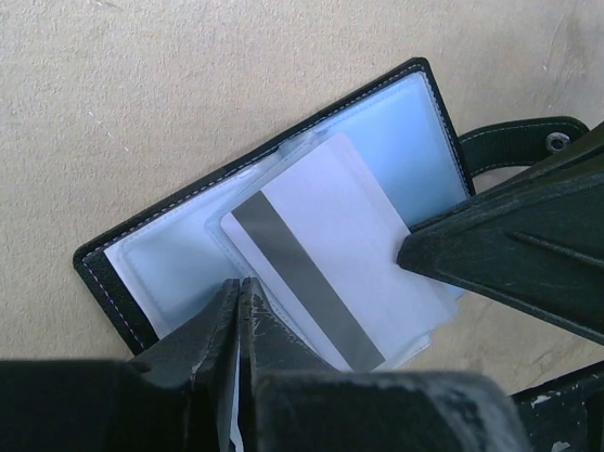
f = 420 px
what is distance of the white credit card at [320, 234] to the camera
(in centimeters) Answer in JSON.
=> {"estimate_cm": 15.4}
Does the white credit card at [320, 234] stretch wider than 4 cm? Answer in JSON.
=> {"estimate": true}
